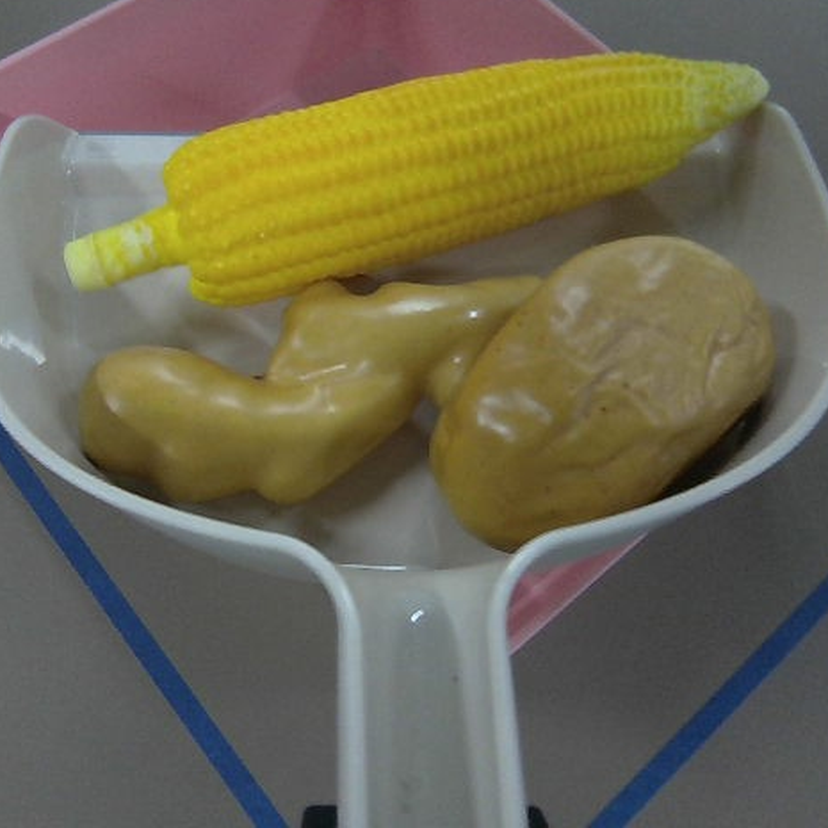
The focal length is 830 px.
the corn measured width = 41 mm.
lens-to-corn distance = 198 mm.
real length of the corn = 184 mm.
